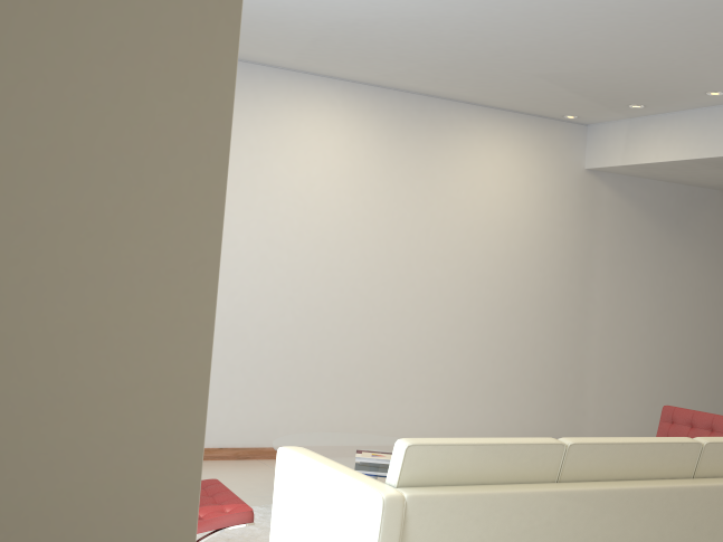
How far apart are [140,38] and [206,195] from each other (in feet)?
0.92

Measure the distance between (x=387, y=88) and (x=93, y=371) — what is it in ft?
23.5

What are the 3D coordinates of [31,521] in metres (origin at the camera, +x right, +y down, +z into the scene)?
(-0.52, 0.39, 1.57)

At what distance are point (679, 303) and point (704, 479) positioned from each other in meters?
6.02

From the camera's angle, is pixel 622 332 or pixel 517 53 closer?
pixel 517 53

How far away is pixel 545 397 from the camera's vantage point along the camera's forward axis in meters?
9.44

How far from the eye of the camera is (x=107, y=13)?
160cm

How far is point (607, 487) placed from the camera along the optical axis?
4.16 m

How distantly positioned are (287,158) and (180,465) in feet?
21.5

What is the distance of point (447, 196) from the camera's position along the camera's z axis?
8847 millimetres

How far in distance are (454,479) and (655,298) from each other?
22.1 feet

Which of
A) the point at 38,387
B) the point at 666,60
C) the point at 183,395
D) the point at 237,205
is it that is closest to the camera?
the point at 38,387

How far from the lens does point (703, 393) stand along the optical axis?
10.4m

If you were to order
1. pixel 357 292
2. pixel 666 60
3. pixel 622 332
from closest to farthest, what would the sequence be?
pixel 666 60, pixel 357 292, pixel 622 332

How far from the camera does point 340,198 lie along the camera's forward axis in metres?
8.33

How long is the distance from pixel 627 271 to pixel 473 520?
6488 mm

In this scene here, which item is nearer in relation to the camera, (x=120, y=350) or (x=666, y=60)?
(x=120, y=350)

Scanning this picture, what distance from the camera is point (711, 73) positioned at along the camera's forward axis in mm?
7072

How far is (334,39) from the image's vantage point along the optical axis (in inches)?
274

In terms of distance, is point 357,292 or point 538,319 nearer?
point 357,292

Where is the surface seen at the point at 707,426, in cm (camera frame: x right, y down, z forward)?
(230, 103, 664)

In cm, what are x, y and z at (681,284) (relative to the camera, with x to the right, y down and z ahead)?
(329, 14, 1023)

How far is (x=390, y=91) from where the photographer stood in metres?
8.53
